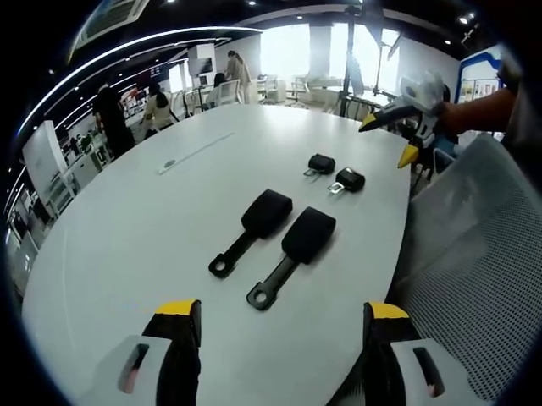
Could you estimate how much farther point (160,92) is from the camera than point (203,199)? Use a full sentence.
Measured from the camera, point (160,92) sits behind point (203,199) by 120.1 centimeters.
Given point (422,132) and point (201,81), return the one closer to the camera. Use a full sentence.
Comparing point (422,132) and point (201,81), the smaller distance from the camera belongs to point (422,132).
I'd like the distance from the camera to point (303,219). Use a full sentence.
The distance from the camera to point (303,219) comes out to 23.9 centimeters.
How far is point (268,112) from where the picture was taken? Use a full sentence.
Seen from the camera, point (268,112) lies at a depth of 70.9 centimeters.
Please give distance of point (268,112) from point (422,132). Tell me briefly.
Straight-line distance, point (268,112) to point (422,132): 66.4 centimeters.
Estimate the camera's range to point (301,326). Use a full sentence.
The camera is separated from point (301,326) by 17.1 centimeters.
